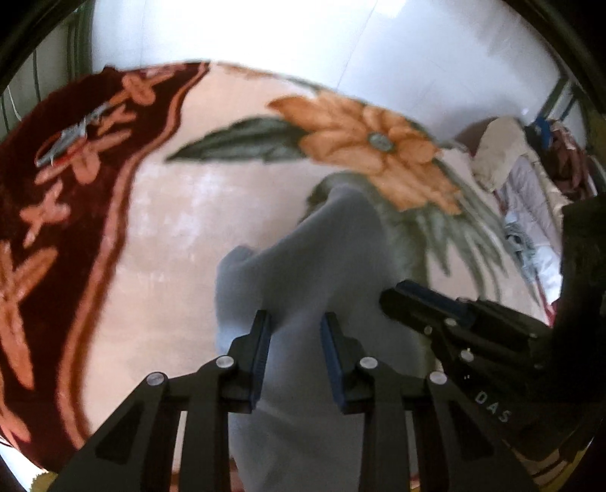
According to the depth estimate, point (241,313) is 12.5 centimeters from the camera.
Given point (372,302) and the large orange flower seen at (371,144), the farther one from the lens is the large orange flower seen at (371,144).
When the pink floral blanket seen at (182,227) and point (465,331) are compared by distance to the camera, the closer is point (465,331).
